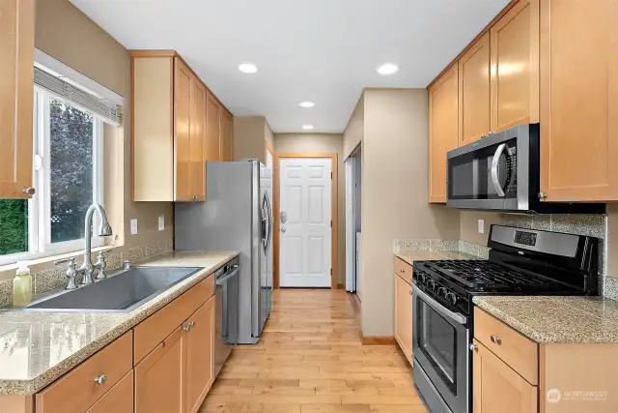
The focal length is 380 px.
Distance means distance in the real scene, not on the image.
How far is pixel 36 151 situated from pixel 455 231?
313 centimetres

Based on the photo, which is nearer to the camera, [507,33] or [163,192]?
[507,33]

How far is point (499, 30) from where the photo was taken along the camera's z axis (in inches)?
84.4

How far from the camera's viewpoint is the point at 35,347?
3.71ft

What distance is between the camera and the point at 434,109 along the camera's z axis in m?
3.26

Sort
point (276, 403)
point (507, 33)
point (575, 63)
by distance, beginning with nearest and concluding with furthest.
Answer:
point (575, 63) < point (507, 33) < point (276, 403)

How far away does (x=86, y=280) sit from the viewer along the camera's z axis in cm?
198

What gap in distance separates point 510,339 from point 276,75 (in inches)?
99.6

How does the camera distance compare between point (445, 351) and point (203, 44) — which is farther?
point (203, 44)

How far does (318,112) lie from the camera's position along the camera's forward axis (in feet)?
14.4

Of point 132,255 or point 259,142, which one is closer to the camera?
point 132,255

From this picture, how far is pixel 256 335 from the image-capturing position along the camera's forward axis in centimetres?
348

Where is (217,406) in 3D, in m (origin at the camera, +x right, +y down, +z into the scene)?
(-0.59, 1.28, 2.43)

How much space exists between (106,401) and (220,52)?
7.31 feet

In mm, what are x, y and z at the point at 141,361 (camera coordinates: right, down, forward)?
(-665, 613, 1501)

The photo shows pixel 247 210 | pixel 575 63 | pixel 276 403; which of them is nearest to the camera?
pixel 575 63

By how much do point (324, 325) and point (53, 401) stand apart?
3.20 metres

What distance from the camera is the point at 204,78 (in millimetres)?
3219

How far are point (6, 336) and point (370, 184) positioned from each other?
2732 millimetres

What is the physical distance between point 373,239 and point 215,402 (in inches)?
71.4

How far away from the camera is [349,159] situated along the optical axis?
535cm

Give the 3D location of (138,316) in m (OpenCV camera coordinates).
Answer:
(-0.66, 0.43, 1.47)

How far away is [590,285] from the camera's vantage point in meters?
1.74
